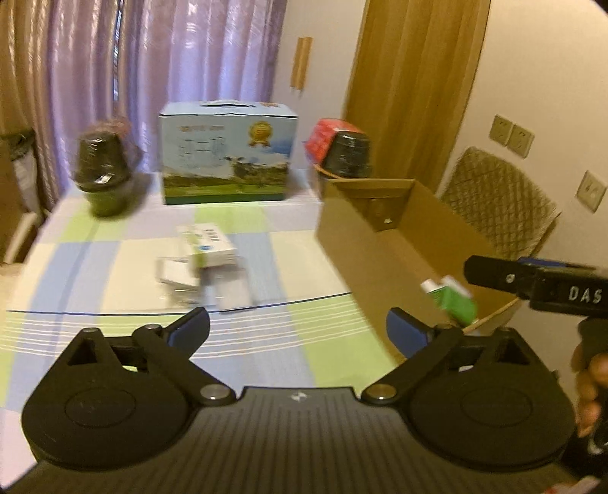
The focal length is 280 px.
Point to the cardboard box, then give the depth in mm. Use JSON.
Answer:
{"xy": [364, 258], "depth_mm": 404}

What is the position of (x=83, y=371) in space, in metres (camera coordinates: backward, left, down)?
(-0.054, 0.058, 0.035)

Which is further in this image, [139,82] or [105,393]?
[139,82]

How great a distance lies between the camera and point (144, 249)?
0.451 m

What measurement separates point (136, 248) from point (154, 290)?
0.365 ft

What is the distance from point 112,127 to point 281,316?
0.483m

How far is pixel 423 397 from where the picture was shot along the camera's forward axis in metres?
0.055

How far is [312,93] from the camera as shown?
0.901 meters

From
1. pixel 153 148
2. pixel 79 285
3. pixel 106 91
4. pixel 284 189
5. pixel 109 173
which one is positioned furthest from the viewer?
pixel 153 148

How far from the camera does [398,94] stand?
2.408 feet

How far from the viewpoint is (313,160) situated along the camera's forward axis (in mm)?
649

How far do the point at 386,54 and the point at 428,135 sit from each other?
13.67 inches

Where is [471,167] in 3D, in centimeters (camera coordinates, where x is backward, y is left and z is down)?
(-81.3, -58.3, -25.6)

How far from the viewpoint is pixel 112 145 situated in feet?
1.389

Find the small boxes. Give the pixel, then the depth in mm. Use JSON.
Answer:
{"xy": [207, 252], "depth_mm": 388}

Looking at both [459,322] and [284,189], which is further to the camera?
[284,189]

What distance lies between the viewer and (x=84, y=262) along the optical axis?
39.4cm

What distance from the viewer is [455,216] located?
0.466m

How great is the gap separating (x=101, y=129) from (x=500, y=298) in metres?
0.796
